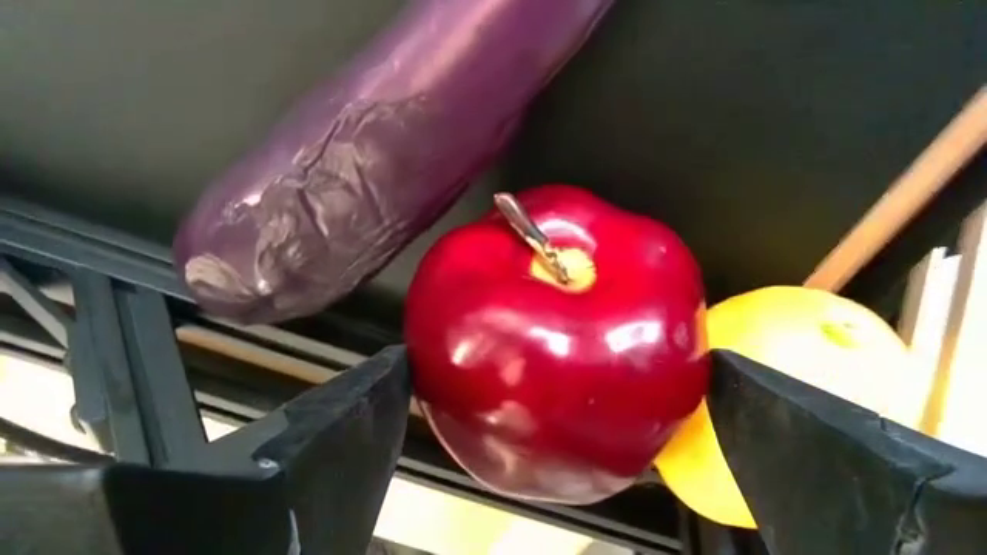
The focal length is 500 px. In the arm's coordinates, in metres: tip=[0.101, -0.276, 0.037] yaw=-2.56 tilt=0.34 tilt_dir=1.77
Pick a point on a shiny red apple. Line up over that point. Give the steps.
Shiny red apple: at (557, 307)
Going straight down, the gripper lands at: (544, 370)
Gap right in the picture ~ 0.002 m
Gap up in the picture ~ 0.023 m
Picture right, in the arm's axes = (cos(yaw), sin(yaw)) = (cos(-2.56), sin(-2.56)) = (-0.836, -0.549)
Picture up, in the arm's axes = (-sin(yaw), cos(yaw)) = (0.549, -0.836)
Move = gap right * picture right + gap up * picture up = 0.002 * (-0.836, -0.549) + 0.023 * (0.549, -0.836) = (0.011, -0.020) m
Goal = tip + move = (0.101, -0.276) + (0.011, -0.020) = (0.112, -0.296) m
Length of the move = sqrt(0.011**2 + (-0.020)**2) = 0.023 m
Lined up already (within 0.02 m)? 0.023 >= 0.02, so no
